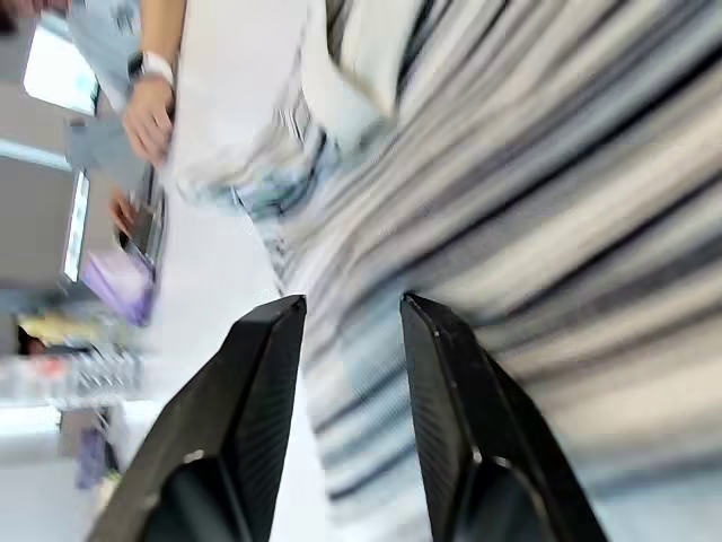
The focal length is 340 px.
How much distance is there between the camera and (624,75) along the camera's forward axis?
66 mm

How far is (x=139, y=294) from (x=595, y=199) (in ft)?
2.01

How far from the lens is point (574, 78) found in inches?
2.85

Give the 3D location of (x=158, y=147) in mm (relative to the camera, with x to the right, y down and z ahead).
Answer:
(-328, -229, 550)

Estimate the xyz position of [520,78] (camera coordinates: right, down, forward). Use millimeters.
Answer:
(38, -51, 82)

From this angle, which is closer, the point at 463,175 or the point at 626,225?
the point at 626,225

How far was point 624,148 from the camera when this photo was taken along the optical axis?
2.58 inches

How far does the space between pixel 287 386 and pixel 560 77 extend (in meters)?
0.09

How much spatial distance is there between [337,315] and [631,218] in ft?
0.28

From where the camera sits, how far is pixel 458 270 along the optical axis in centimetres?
8.8

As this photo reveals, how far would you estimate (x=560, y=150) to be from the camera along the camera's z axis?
0.07 meters

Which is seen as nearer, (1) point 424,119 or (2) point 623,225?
(2) point 623,225

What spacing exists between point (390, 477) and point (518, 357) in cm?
5.5

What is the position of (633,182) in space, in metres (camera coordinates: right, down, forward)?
(0.051, -0.020, 0.064)

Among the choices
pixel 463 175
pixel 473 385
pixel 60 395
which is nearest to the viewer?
pixel 473 385

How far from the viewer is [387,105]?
0.12 metres

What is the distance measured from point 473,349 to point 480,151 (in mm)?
56

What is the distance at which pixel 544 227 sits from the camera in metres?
0.08

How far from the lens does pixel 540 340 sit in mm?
73

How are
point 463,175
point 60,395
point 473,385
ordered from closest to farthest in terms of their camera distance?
point 473,385 → point 463,175 → point 60,395

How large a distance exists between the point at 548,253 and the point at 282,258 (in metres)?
0.13

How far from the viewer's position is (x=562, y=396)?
7.0cm

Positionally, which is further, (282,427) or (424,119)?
(424,119)
